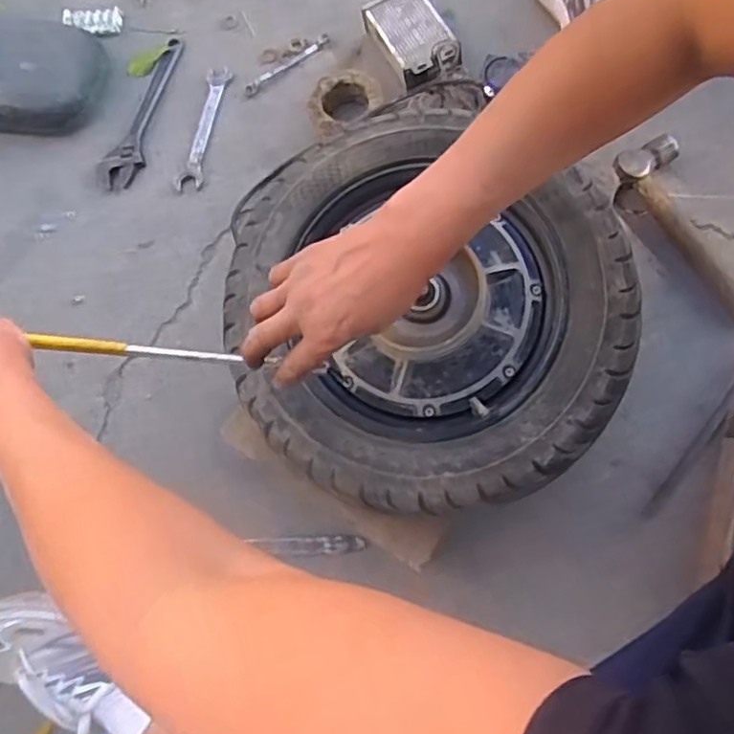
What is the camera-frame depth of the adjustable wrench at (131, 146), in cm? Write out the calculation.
Edge pixels: (183, 45), (104, 188)
Real size across the line of sight ≈ 22.7 cm
Size in the image = √((183 − 104)² + (188 − 45)²) = 163 px
Focal length ≈ 650 px
Depth = focal length × real size / size in the image = 650 × 22.7 / 163 = 90.5 cm
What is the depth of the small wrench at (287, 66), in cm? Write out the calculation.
Edge pixels: (245, 94), (329, 37)
Real size across the line of sight ≈ 14.2 cm
Size in the image = √((329 − 245)² + (94 − 37)²) = 102 px
Depth = focal length × real size / size in the image = 650 × 14.2 / 102 = 90.5 cm
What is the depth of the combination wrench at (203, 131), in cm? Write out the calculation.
Edge pixels: (220, 70), (183, 191)
Real size across the line of sight ≈ 17.3 cm
Size in the image = √((220 − 183)² + (191 − 70)²) = 127 px
Depth = focal length × real size / size in the image = 650 × 17.3 / 127 = 88.5 cm
